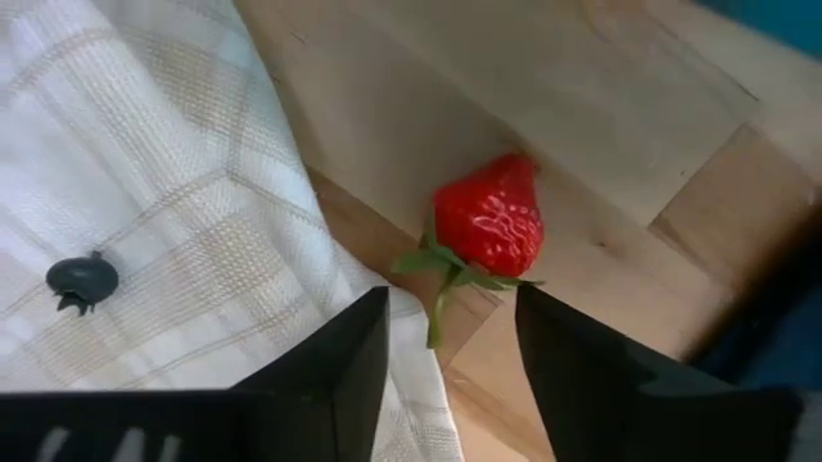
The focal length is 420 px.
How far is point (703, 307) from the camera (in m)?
0.129
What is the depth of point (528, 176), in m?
0.114
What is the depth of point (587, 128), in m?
0.118
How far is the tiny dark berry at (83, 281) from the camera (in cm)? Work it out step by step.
True size ≈ 1.4 cm
Endpoints: (73, 258), (94, 306)
Apparent size = √((94 − 73)² + (306 − 258)²) = 52 px
Distance = focal length × true size ÷ apparent size = 420 × 1.4 ÷ 52 = 11.3 cm
